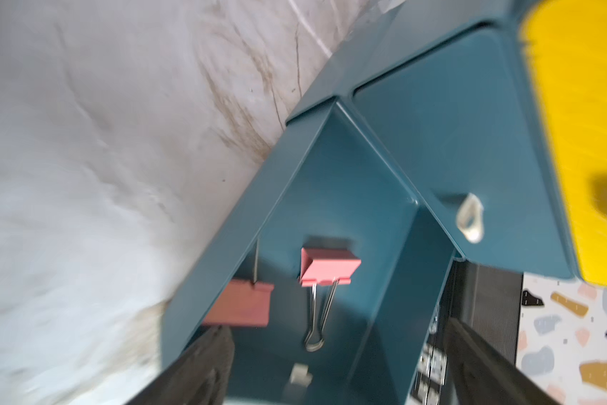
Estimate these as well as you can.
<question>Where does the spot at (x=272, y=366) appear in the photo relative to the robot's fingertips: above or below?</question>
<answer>below</answer>
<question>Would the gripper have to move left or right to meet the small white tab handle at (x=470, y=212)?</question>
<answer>right</answer>
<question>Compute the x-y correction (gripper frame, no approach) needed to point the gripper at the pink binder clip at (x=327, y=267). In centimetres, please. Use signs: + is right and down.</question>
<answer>(-0.9, 4.3)</answer>
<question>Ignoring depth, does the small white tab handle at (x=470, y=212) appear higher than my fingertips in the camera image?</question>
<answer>yes</answer>
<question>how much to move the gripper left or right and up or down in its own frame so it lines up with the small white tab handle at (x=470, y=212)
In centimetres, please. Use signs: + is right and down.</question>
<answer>(7.4, -2.0)</answer>
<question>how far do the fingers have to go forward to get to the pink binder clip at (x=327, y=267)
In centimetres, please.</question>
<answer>8.6</answer>
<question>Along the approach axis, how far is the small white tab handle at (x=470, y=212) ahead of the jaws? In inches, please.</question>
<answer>2.2</answer>
